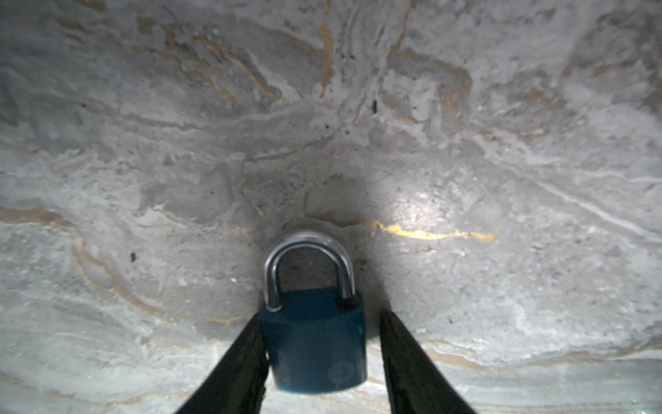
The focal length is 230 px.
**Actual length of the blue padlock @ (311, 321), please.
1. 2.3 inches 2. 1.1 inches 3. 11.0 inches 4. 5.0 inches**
1

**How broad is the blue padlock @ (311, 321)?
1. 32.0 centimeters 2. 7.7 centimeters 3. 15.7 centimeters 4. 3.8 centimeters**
4

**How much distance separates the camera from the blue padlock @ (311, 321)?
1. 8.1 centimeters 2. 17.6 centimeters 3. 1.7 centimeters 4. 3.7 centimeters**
1

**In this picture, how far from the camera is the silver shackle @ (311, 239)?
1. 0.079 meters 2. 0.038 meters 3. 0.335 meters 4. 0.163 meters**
1

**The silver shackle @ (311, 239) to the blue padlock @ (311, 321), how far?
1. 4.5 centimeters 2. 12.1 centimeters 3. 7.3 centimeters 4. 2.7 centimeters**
4

